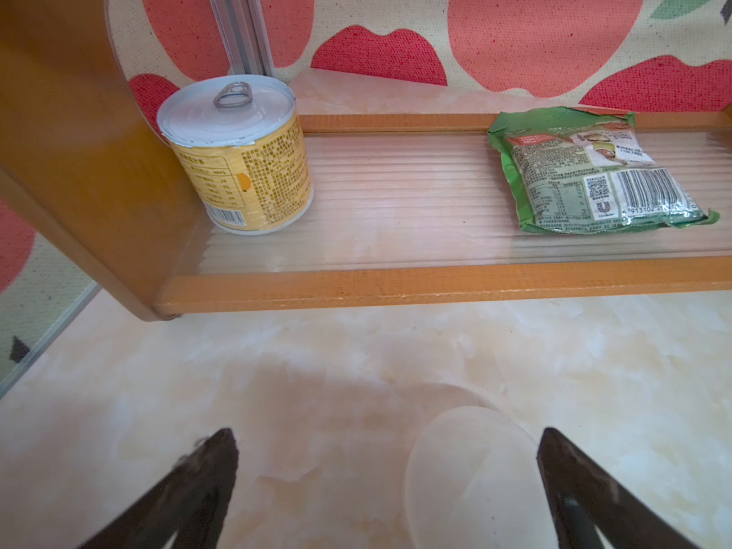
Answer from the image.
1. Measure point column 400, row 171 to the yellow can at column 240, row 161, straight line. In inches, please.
About 5.2 inches
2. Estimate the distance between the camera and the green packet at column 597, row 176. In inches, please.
About 7.5 inches
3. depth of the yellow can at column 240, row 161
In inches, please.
About 6.8 inches
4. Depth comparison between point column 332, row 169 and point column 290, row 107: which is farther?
Point column 332, row 169
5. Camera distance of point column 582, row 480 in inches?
About 2.8 inches
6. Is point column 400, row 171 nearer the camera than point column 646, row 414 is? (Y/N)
N
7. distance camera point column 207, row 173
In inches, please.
About 7.0 inches
